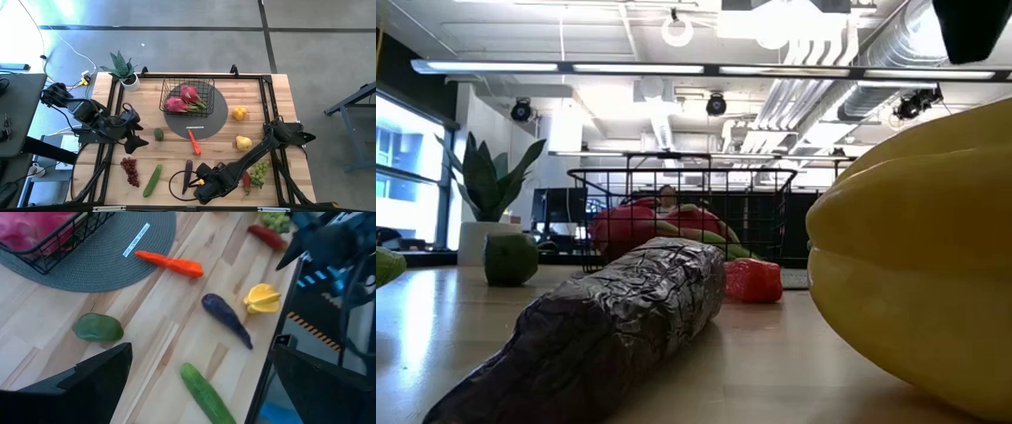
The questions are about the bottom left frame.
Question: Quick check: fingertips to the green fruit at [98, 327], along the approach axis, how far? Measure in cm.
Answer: 18.1 cm

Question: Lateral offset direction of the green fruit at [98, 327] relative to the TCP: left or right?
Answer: left

